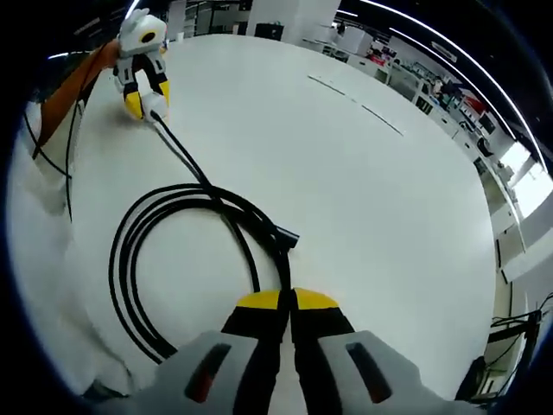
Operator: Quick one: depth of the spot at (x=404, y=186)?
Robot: 23.0cm
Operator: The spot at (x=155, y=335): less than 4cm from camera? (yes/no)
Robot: No
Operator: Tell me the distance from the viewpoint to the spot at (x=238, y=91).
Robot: 27.8cm
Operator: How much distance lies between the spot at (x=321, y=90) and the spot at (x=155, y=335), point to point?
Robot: 49.7cm
